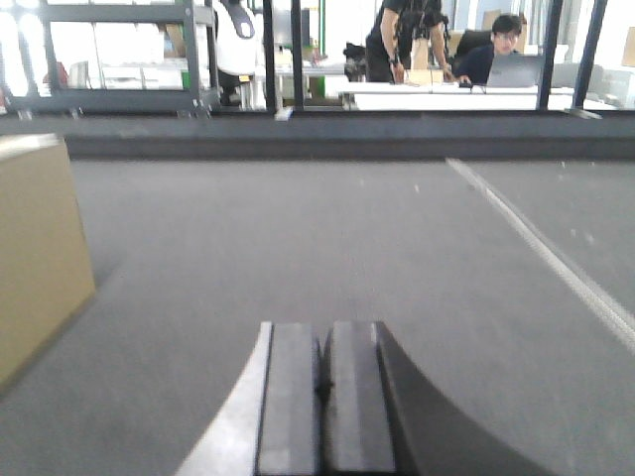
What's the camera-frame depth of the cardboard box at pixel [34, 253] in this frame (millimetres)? 383
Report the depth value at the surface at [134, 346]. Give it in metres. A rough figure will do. 0.40
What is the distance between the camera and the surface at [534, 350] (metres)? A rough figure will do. 0.39
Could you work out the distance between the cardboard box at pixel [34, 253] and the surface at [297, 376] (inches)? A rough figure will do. 14
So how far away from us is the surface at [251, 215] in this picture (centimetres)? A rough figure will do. 69
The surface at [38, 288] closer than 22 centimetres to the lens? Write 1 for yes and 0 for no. 0
